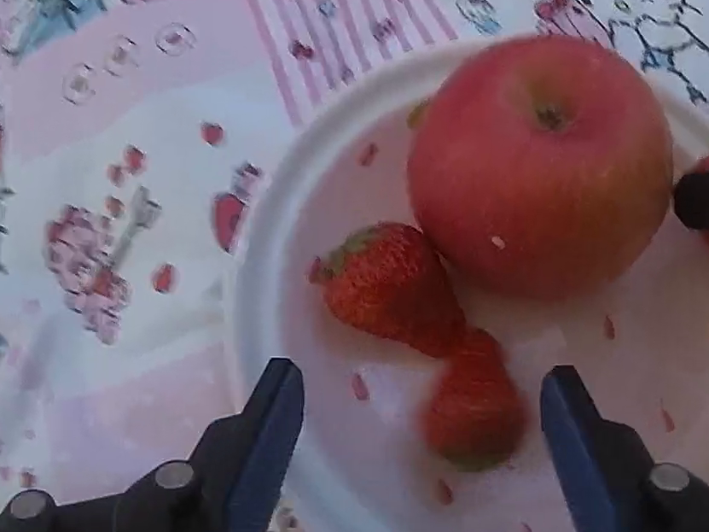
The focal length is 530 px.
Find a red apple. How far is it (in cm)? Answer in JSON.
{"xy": [542, 149], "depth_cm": 12.6}
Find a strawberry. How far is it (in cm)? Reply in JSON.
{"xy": [385, 284], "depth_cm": 14.8}
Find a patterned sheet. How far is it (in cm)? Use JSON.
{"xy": [101, 7], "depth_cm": 19.0}
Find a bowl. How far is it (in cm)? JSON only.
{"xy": [694, 350], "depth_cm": 17.1}
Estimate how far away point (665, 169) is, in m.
0.13
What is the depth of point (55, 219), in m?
0.16
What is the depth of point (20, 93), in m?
0.17
